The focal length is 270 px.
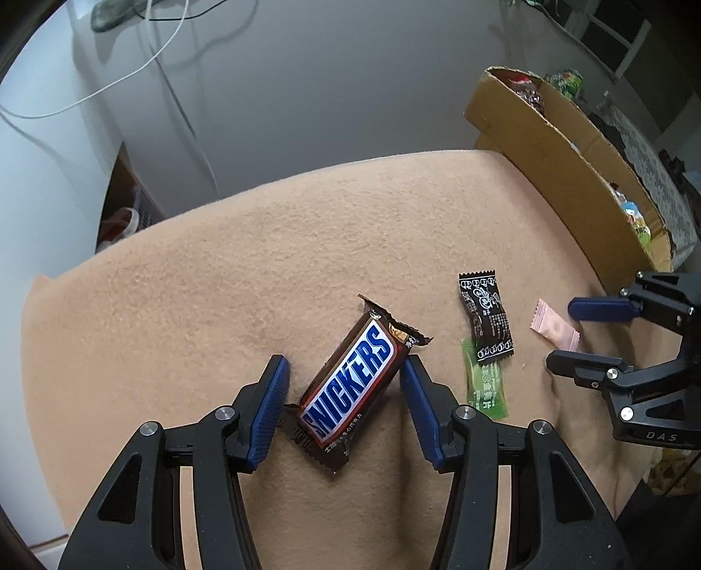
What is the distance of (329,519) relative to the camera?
0.317 feet

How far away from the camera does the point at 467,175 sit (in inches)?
6.94

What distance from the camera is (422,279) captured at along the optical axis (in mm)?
142

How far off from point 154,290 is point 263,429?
10.3 cm

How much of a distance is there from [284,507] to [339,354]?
0.084 meters

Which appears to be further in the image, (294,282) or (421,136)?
(421,136)

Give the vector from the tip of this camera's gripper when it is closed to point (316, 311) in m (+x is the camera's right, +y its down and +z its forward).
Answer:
(-0.014, -0.025, 0.000)

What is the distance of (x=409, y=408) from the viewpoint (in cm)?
10.0

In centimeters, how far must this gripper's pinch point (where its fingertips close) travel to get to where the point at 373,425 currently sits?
3.5

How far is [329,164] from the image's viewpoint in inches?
25.92

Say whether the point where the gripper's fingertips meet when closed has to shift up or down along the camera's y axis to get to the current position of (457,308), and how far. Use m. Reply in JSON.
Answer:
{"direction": "up", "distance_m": 0.025}

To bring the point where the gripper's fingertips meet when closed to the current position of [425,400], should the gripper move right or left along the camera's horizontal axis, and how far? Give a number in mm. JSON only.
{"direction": "right", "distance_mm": 28}

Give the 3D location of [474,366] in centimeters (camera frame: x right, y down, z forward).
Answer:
(6.7, 3.9, 12.5)

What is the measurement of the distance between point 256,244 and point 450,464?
13.4cm

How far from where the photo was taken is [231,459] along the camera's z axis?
0.206ft

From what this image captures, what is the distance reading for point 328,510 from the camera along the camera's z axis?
9.8 centimetres

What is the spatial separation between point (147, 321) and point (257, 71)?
18.85 inches

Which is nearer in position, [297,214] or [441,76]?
[297,214]

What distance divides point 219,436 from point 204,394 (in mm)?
57

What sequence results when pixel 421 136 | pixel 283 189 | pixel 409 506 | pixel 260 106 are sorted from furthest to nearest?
1. pixel 421 136
2. pixel 260 106
3. pixel 283 189
4. pixel 409 506

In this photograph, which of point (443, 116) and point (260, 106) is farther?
point (443, 116)

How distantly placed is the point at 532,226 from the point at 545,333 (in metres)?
0.084

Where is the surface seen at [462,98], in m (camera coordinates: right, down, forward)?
(0.308, -0.512, 0.531)

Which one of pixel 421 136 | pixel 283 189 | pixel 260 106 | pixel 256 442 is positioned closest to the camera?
pixel 256 442

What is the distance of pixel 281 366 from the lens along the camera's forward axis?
4.27 inches

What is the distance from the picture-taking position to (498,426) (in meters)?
0.072

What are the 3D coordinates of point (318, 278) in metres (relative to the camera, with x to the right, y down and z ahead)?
(-0.014, -0.007, 0.136)
